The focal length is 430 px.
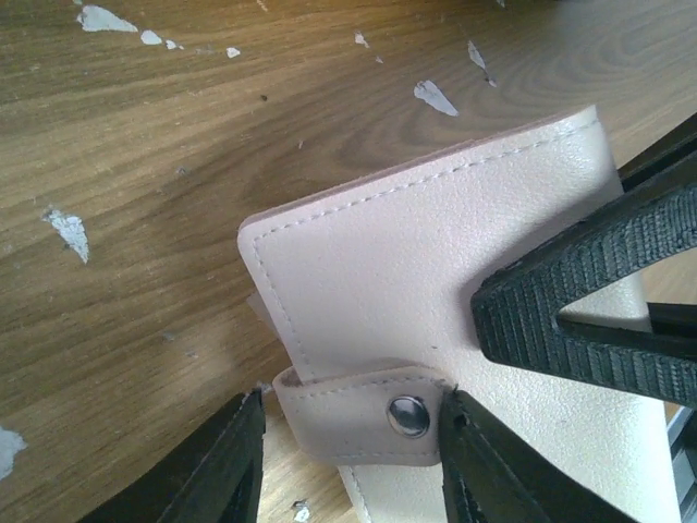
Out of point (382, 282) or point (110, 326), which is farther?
point (110, 326)

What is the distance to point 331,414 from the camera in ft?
0.314

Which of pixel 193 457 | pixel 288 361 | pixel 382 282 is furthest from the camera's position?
pixel 288 361

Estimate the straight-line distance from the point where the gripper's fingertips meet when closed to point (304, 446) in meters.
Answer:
0.016

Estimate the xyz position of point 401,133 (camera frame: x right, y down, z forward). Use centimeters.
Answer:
(2.1, -5.0, 16.1)

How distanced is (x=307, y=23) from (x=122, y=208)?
88 mm

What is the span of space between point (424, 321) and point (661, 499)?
66mm

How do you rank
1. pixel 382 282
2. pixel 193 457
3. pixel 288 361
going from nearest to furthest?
pixel 193 457 < pixel 382 282 < pixel 288 361

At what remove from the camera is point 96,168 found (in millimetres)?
112

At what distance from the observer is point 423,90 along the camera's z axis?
16.8cm

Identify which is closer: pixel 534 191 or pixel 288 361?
pixel 534 191

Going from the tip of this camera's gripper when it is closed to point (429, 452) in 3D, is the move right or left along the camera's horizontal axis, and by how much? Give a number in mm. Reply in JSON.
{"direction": "right", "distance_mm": 17}

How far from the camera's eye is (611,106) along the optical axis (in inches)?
9.17

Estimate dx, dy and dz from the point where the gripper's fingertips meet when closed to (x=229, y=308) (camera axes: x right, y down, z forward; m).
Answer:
(-0.035, -0.022, 0.030)

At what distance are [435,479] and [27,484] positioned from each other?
9.7cm

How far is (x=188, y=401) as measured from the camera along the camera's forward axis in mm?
118

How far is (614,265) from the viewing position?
7.3 cm

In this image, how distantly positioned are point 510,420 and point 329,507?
0.074 meters

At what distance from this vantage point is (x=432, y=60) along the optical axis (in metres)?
0.172

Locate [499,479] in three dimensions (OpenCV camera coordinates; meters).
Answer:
(0.021, 0.029, 0.058)

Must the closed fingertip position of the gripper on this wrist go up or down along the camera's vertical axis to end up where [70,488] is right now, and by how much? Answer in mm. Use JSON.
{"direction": "down", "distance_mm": 20}

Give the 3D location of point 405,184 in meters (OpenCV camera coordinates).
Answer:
(0.011, -0.016, 0.082)

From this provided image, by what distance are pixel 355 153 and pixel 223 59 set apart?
2.02 inches

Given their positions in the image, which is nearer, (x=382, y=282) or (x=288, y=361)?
(x=382, y=282)

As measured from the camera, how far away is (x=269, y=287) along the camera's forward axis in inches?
3.62

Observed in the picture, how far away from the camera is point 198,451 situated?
0.066 meters

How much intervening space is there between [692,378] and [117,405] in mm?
126
